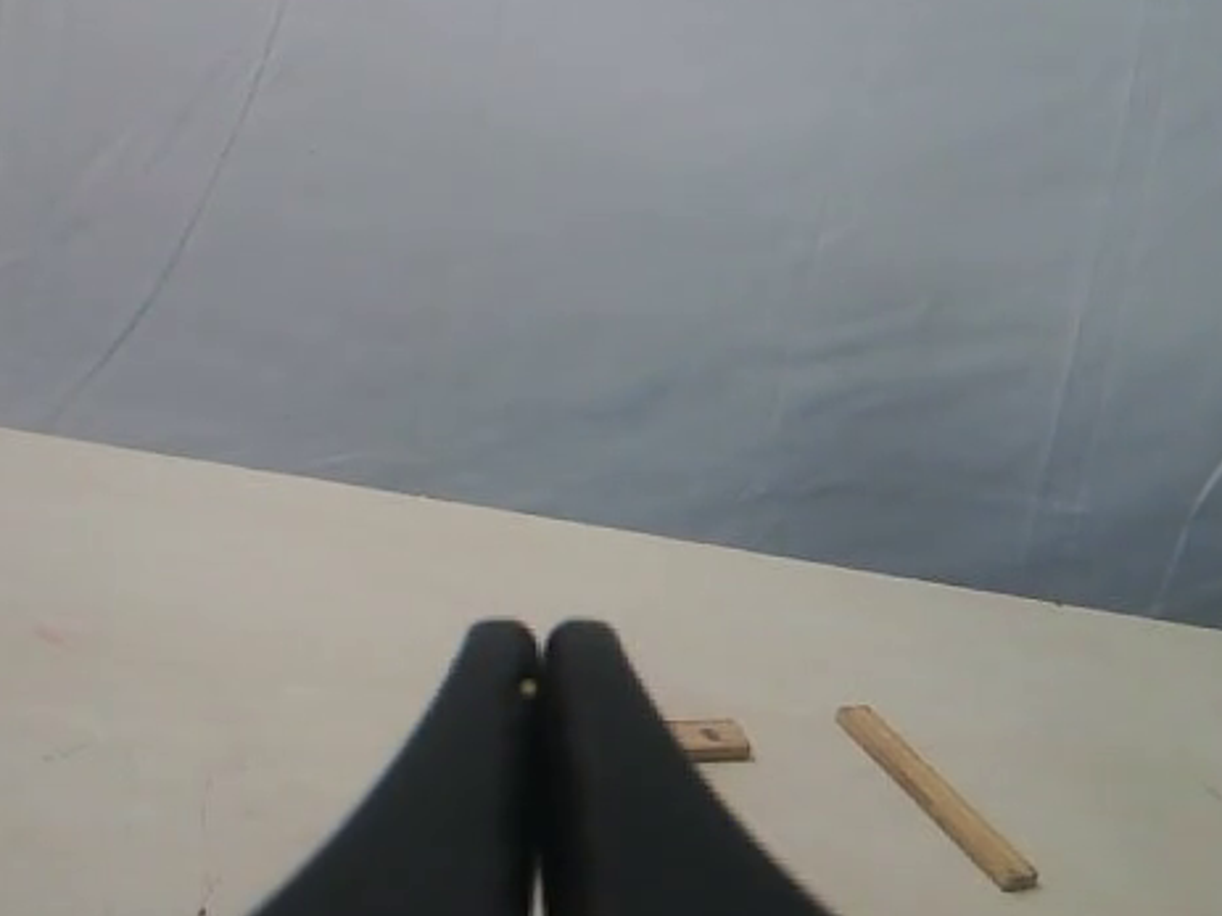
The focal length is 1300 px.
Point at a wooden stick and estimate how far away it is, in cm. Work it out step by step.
Position in the image: (967, 827)
Endpoints: (846, 706), (1027, 887)
Size in the image = sqrt((1027 - 846)^2 + (887 - 706)^2) = 256 px
Actual size: about 11.6 cm
Distance = focal length * actual size / size in the image = 1300 * 11.6 / 256 = 58.9 cm
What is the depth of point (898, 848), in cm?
52.2
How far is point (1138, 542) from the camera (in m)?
0.992
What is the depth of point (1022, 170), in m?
0.883
